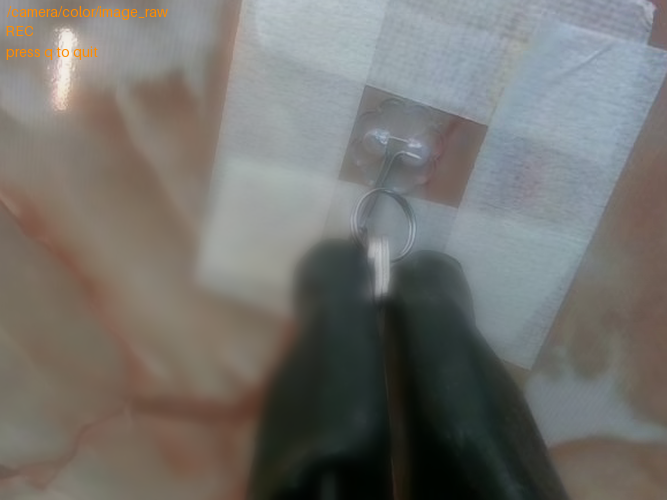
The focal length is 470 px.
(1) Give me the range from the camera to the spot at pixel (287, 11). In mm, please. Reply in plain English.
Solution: Somewhere near 105 mm.
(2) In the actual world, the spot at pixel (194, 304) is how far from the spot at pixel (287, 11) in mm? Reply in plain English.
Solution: It's about 84 mm.
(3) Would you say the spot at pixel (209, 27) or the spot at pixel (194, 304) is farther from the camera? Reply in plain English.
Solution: The spot at pixel (194, 304) lies farther out.
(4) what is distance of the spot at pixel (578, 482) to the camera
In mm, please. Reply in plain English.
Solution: 138 mm, roughly.
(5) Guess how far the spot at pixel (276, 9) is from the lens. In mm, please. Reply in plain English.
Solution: Its depth is about 105 mm.
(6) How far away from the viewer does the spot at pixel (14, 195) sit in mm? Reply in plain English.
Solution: I'd say 139 mm.
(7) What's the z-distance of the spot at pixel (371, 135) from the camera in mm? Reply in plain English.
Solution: Looks like 112 mm.
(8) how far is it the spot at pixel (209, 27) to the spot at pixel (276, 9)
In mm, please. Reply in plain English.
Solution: Best guess: 17 mm.
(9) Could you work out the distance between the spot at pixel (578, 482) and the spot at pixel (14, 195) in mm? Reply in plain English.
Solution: Roughly 189 mm.
